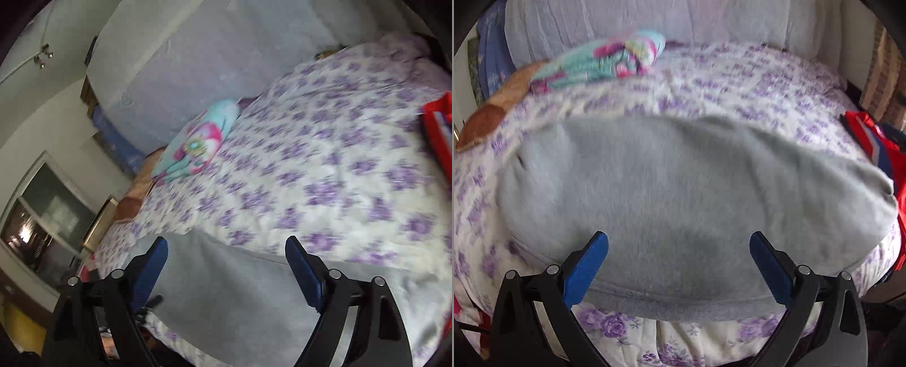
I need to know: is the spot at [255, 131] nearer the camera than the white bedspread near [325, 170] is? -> nope
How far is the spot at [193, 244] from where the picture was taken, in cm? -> About 35.4 cm from the camera.
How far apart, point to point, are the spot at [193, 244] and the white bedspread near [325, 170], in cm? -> About 31.2 cm, straight-line.
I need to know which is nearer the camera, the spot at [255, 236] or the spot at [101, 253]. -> The spot at [255, 236] is in front.
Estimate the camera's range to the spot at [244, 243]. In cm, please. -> Around 31.7 cm.
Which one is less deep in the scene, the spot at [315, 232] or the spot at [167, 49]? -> The spot at [315, 232] is closest.
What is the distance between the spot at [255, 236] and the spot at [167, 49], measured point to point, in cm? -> They're about 98.1 cm apart.
